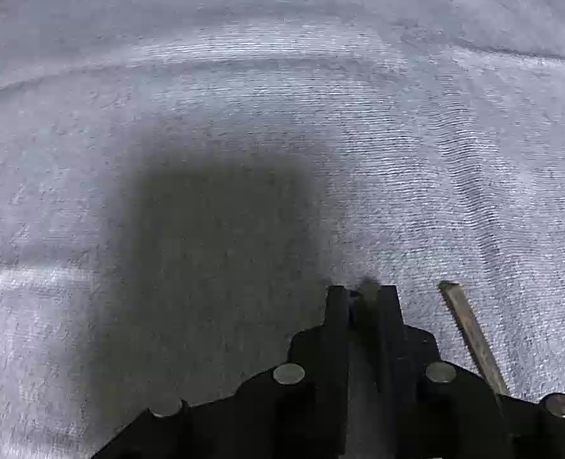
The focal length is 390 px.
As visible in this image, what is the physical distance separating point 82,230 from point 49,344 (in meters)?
0.046

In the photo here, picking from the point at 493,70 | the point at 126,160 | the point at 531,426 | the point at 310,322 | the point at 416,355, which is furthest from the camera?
the point at 493,70

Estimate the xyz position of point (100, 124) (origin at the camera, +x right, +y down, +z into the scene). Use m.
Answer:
(-0.084, -0.045, 0.161)

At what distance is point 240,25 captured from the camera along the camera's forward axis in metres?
0.186

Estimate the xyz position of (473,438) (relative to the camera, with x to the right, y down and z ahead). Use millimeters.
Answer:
(32, 38, 56)

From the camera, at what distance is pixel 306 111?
0.162 metres

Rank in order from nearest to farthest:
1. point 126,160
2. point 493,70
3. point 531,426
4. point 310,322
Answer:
point 531,426 → point 310,322 → point 126,160 → point 493,70

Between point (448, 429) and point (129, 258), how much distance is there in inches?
4.60

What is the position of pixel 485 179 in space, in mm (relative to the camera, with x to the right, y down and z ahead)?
(85, -20, 149)

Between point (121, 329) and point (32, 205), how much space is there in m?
0.070

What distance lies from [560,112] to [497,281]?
11.4 cm

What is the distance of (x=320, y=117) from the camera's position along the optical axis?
6.35 inches

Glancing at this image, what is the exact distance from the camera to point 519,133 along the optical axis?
0.160 meters

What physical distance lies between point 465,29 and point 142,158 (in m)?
0.190

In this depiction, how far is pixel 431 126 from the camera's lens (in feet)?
0.526

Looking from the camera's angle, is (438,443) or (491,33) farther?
(491,33)

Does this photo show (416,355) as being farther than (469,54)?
No

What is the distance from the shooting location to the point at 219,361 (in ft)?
0.406

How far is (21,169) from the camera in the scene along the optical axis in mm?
152

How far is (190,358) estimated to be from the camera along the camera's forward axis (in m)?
0.124

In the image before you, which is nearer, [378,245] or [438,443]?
[438,443]

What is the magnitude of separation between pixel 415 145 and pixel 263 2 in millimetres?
121

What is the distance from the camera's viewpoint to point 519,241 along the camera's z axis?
5.44 inches
